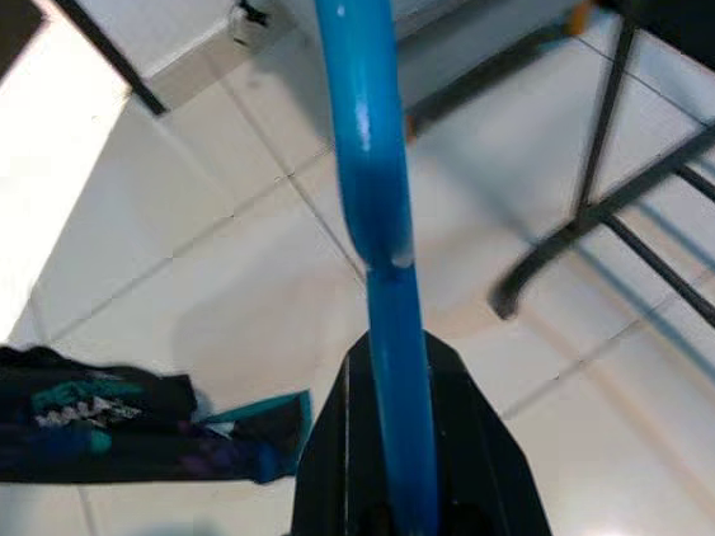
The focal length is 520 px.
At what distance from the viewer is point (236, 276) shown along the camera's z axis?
36.34 inches

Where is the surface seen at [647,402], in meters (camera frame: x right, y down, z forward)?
(0.374, 0.173, 0.661)

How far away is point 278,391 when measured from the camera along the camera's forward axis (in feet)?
2.70

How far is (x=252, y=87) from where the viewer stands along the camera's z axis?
1093 millimetres

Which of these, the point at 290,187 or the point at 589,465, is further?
the point at 290,187

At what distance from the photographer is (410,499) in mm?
66

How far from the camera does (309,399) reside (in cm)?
80.7

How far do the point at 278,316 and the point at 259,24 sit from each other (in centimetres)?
63.9

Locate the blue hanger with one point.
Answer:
(367, 164)

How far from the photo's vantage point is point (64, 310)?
1.00m

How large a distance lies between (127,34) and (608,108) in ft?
2.96

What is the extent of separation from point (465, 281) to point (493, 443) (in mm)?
744

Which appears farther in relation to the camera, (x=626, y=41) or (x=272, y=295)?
(x=272, y=295)

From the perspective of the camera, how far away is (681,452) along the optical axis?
0.63 meters

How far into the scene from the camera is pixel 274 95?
1.06 m

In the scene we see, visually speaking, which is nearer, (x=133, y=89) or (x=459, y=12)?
(x=459, y=12)

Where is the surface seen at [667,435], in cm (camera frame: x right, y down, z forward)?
(38.7, 20.9, 63.9)

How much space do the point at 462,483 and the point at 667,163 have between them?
0.71m
